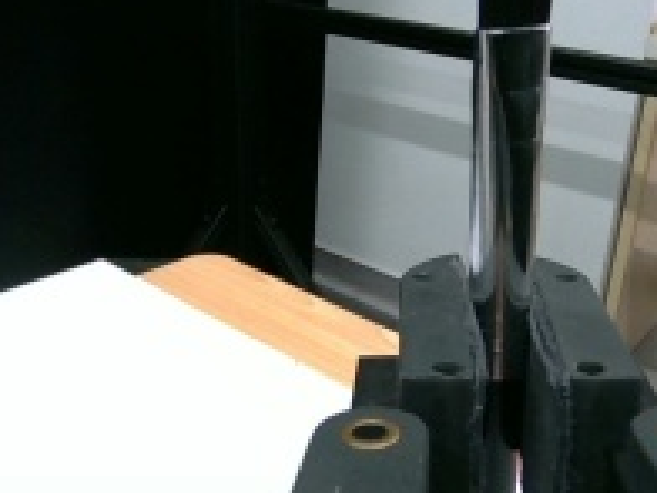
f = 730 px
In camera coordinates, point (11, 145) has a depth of 139 cm.
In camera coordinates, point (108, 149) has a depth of 152 cm.
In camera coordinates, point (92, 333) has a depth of 47 cm.
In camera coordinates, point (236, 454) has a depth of 37 cm.
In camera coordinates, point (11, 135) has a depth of 139 cm.
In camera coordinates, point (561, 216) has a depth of 142 cm.
